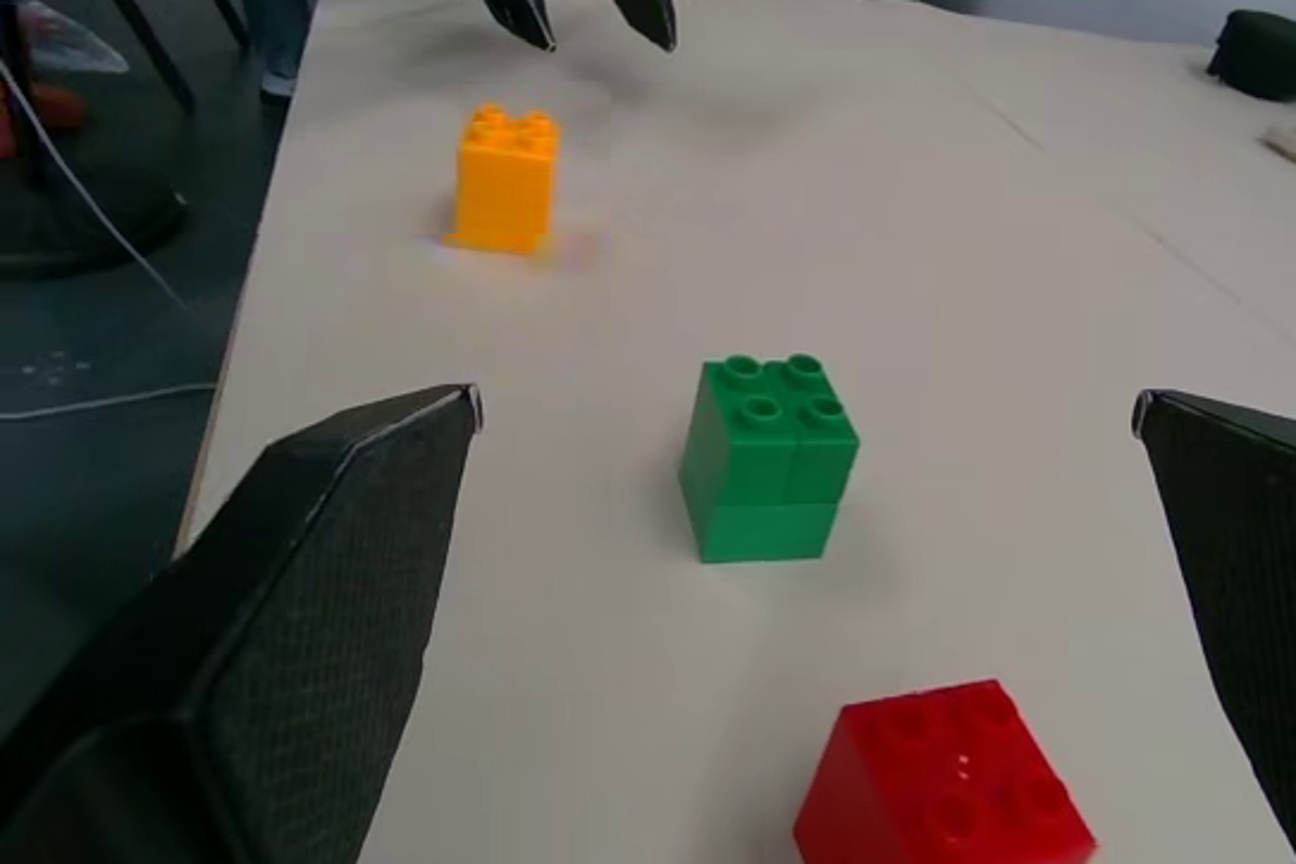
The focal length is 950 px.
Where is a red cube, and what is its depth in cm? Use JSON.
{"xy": [936, 815], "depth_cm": 13.5}
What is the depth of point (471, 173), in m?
0.305
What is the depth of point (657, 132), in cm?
42.9
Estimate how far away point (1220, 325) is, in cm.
39.2
